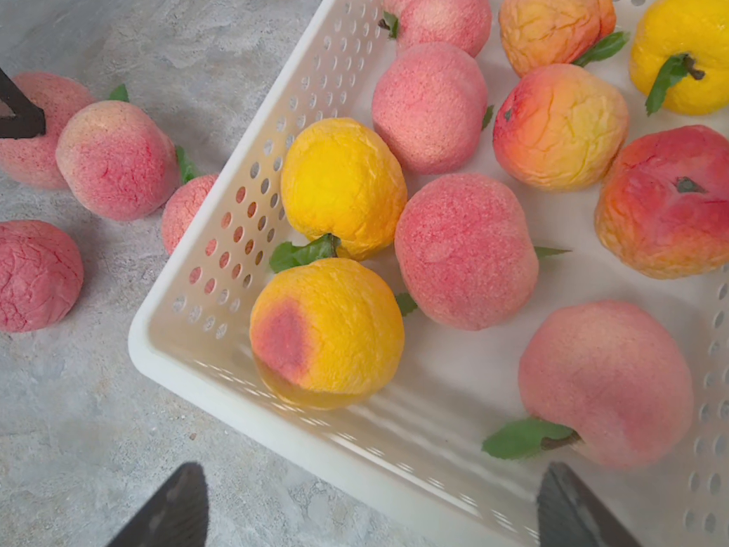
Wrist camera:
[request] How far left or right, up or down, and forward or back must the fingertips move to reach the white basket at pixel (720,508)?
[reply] 138 mm right; 94 mm down; 57 mm forward
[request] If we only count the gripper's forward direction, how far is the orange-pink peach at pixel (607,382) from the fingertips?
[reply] approximately 83 mm
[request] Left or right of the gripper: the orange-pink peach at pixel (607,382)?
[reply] right
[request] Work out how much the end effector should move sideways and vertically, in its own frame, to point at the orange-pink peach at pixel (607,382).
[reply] 97 mm right; 58 mm down
